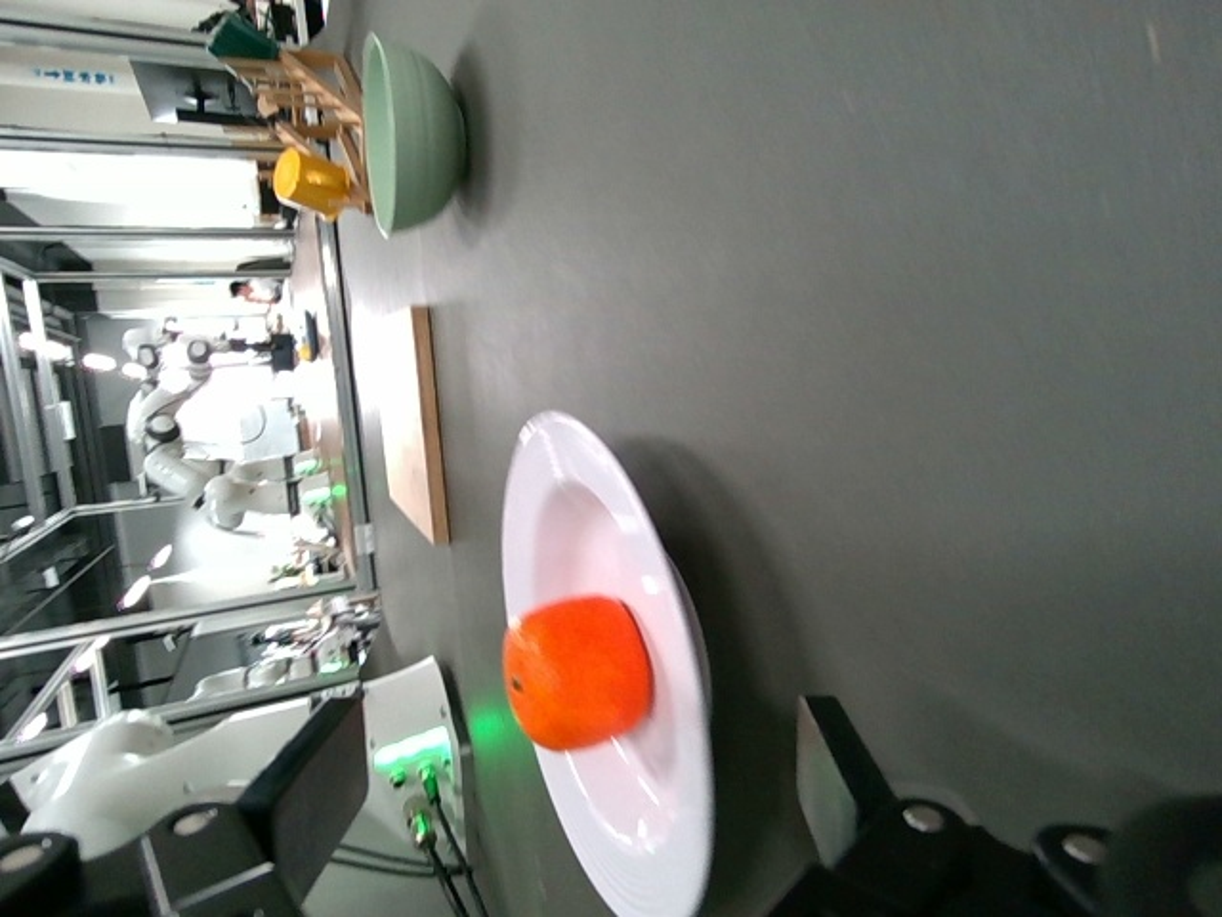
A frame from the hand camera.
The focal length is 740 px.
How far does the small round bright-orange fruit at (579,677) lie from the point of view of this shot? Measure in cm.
30.4
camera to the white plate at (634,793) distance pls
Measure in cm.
32.2
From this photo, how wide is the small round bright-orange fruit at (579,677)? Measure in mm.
64
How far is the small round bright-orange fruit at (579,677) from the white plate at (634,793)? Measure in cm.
6.3
